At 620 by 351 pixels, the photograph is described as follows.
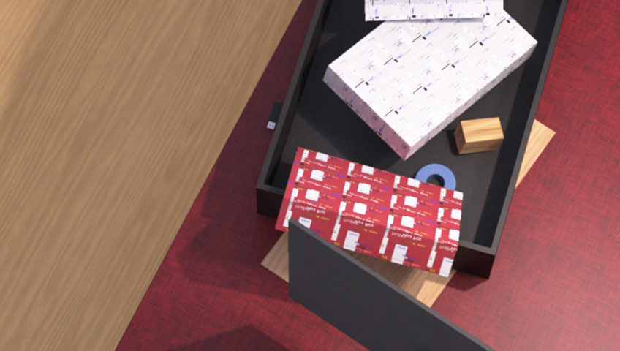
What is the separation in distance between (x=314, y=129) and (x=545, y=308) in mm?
493

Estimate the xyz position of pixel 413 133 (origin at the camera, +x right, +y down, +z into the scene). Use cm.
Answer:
(16.8, -6.8, 349.5)

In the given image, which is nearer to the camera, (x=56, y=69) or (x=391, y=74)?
(x=391, y=74)

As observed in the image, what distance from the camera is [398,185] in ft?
11.56

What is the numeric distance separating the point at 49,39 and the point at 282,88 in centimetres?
102.2

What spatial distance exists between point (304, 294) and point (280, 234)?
228 mm

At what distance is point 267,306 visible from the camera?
3.53 metres

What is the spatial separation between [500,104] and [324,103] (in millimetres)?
300

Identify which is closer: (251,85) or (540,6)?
(540,6)

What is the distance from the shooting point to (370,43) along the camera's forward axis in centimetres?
355.8

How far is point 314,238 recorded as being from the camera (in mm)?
3111

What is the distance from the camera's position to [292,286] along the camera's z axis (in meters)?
3.38

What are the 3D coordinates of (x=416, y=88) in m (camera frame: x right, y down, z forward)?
(0.175, -0.143, 3.535)

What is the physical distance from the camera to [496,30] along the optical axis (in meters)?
3.61

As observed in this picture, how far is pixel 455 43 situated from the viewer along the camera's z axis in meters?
3.59

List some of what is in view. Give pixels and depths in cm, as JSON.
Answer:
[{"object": "USB stick", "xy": [274, 115], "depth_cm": 365.0}, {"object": "box", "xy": [373, 211], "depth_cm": 341.1}]

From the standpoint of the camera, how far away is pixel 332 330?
3.52 metres

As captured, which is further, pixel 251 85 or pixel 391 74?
pixel 251 85
